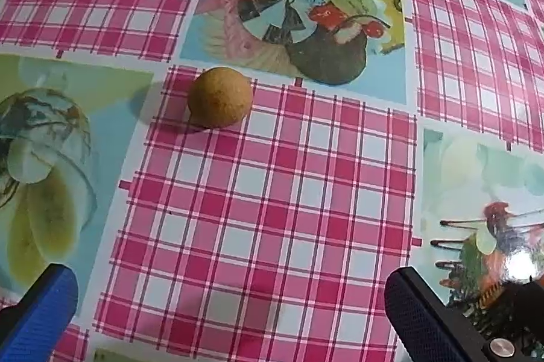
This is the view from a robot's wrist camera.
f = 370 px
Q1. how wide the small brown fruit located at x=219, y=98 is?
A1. about 2.7cm

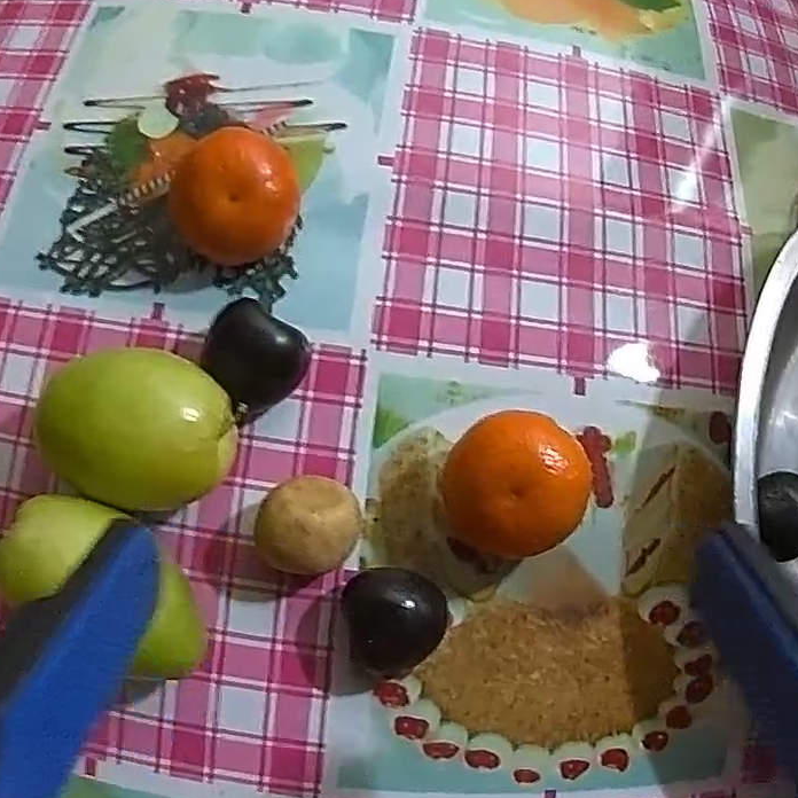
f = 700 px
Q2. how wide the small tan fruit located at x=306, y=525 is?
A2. about 2.5cm

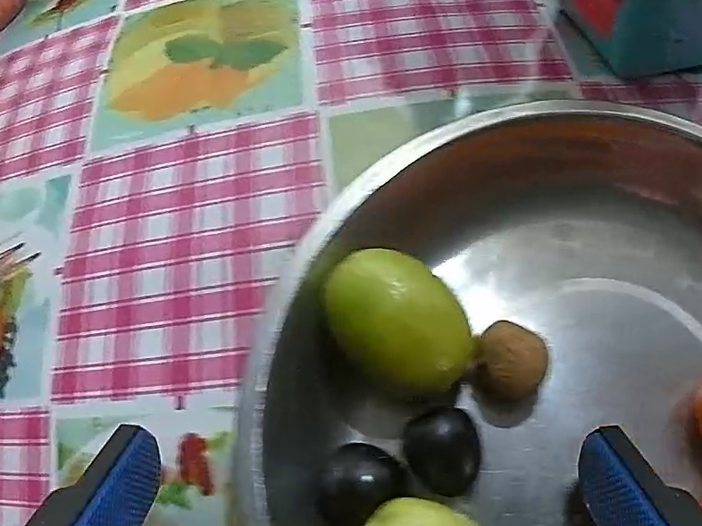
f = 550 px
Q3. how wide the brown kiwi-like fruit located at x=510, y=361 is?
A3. about 2.4cm

